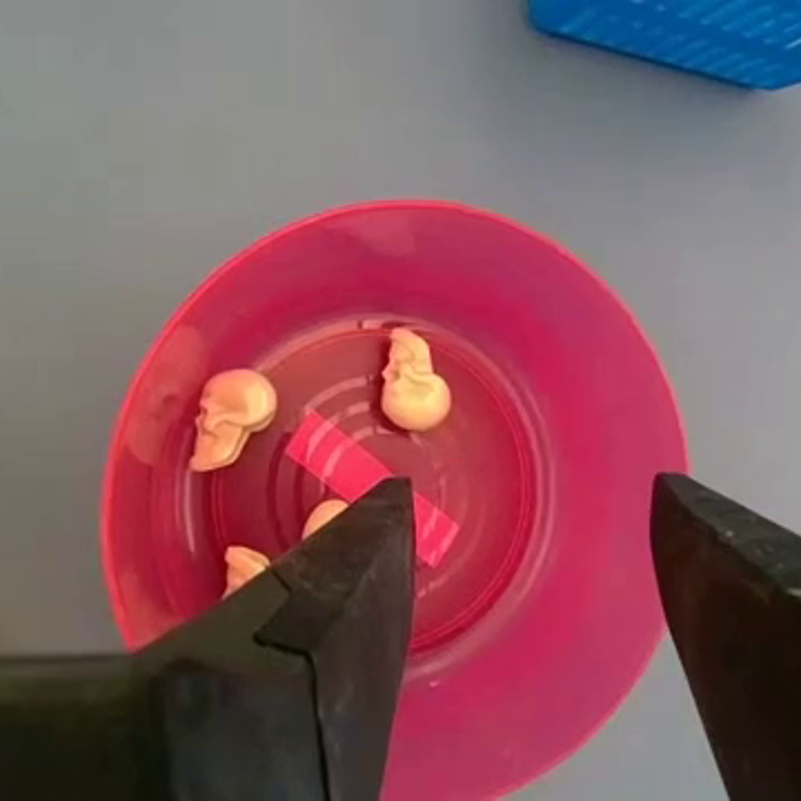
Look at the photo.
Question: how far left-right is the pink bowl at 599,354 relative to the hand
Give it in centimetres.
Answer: 2.0 to the right

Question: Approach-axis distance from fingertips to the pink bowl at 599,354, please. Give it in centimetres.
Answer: 6.5

